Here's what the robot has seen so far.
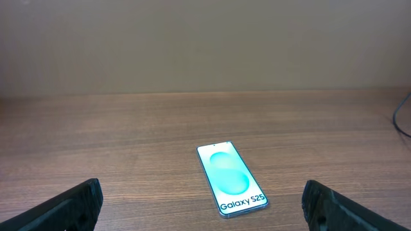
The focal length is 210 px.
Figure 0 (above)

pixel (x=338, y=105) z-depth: 558 mm.
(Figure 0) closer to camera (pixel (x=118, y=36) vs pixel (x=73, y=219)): Pixel (x=73, y=219).
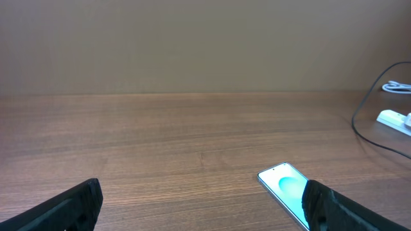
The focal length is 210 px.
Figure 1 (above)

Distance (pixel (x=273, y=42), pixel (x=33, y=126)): 626 mm.
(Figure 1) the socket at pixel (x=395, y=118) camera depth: 506 mm.
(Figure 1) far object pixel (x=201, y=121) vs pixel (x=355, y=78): Pixel (x=355, y=78).
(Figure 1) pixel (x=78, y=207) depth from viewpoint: 77 mm.
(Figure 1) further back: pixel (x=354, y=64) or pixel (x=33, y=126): Pixel (x=354, y=64).
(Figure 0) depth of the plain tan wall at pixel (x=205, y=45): 563 mm.
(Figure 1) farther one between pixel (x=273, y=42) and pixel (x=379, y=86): Pixel (x=379, y=86).
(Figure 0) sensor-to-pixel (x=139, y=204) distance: 285 mm.
